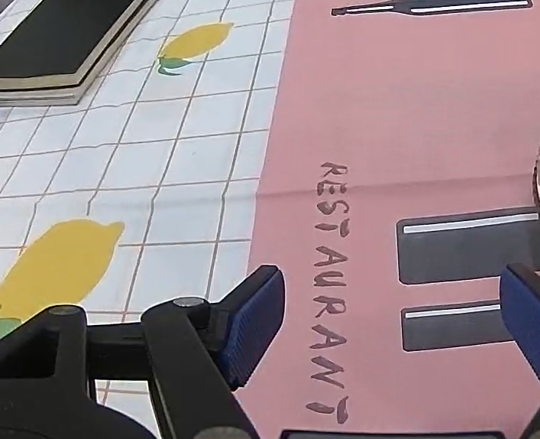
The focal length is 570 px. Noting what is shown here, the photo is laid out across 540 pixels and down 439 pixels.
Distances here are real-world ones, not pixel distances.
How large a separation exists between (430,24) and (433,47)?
3.5 centimetres

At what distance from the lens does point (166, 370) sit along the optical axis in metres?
0.084

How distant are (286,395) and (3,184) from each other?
0.288 m

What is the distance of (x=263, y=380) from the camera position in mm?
268

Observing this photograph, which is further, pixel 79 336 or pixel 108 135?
pixel 108 135

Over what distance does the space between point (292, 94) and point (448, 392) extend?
0.802 ft

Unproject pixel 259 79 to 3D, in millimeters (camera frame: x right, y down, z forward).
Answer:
(-10, -106, 429)

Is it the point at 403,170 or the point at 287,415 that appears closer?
the point at 287,415

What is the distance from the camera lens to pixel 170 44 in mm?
495

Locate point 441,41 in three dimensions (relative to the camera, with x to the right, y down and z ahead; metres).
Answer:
(0.130, -0.136, 0.409)

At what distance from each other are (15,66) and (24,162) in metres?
0.117

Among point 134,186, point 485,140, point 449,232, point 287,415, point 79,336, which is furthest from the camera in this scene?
point 134,186

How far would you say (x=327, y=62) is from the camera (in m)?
0.424

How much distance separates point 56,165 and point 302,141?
0.193 m

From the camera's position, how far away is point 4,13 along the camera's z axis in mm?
671

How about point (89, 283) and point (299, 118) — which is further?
point (299, 118)

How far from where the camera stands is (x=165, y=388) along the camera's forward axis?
3.10 inches

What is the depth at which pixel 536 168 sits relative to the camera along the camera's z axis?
0.280m

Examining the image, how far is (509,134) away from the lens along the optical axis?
33.1cm

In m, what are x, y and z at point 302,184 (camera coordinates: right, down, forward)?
(0.019, -0.021, 0.345)

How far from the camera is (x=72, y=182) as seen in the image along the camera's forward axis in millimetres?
398

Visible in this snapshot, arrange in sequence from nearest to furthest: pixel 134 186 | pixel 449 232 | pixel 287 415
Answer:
pixel 287 415
pixel 449 232
pixel 134 186

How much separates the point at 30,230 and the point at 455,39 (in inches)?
13.59
